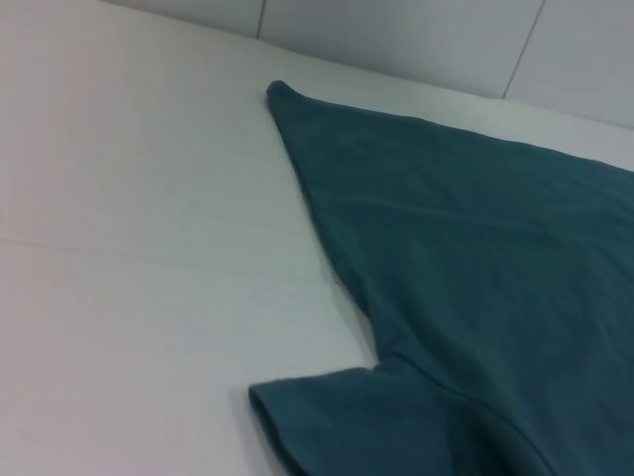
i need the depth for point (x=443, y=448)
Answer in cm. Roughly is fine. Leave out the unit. 26
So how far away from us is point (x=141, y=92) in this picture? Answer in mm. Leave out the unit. 538
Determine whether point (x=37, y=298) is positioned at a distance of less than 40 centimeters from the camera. yes
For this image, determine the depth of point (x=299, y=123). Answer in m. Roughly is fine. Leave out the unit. 0.56
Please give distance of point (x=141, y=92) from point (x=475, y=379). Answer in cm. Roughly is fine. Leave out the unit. 39
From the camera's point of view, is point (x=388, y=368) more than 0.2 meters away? yes
